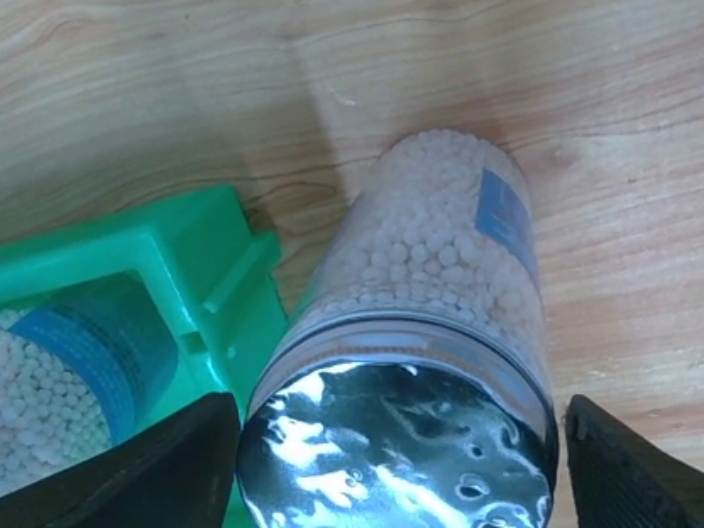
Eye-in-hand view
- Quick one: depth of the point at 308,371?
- 4.7 in.
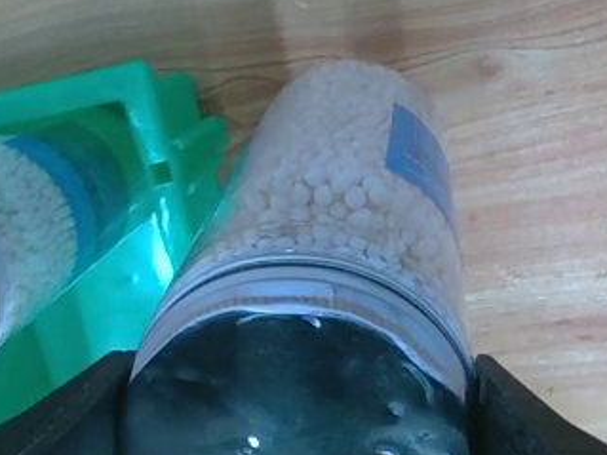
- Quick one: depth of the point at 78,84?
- 10.2 in.
